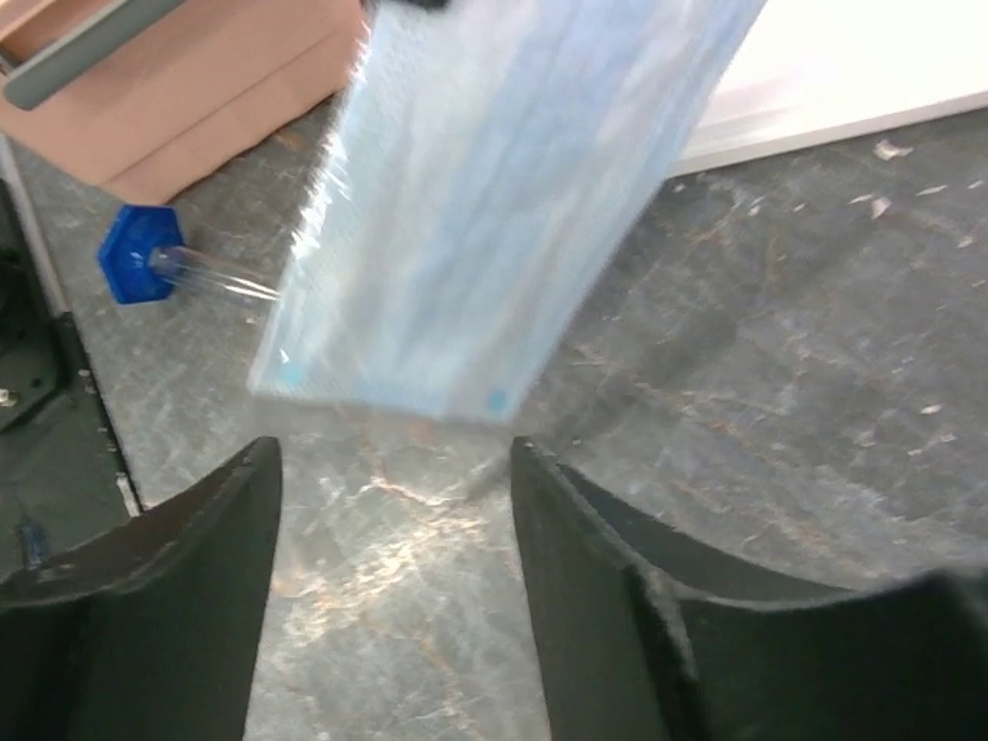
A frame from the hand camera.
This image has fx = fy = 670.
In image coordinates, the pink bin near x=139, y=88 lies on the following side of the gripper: left.
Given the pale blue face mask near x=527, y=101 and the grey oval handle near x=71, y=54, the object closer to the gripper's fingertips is the pale blue face mask.
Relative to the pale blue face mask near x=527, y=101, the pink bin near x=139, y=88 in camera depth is farther.
